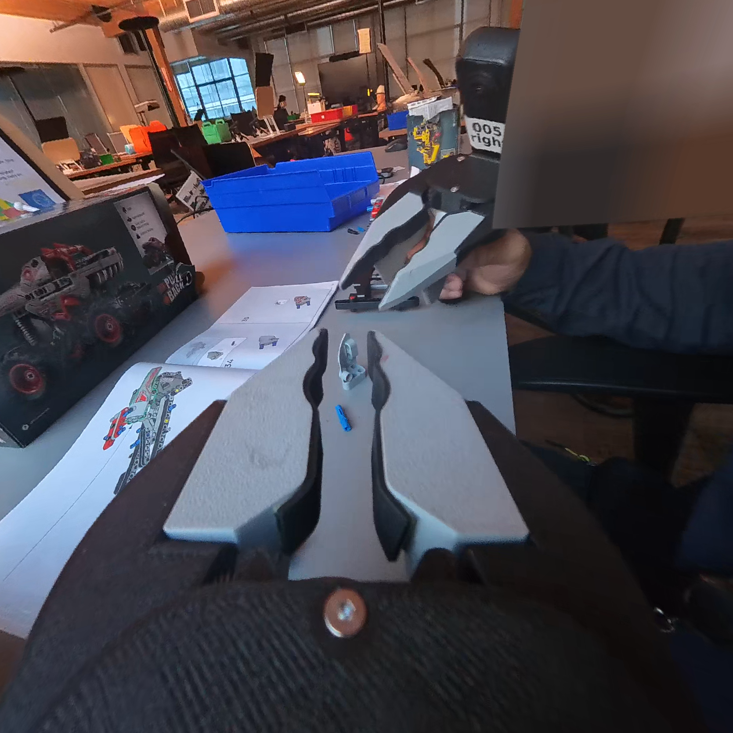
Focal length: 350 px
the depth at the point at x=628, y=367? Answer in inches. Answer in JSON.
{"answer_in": 14.5}

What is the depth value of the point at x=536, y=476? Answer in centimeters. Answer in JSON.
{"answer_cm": 7.6}

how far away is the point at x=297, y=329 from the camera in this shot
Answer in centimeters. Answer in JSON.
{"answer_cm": 36.1}

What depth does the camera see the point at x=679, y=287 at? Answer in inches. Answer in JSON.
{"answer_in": 13.2}

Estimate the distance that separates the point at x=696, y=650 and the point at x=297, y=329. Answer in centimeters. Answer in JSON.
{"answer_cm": 34.5}

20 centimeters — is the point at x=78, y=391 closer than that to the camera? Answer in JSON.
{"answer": false}

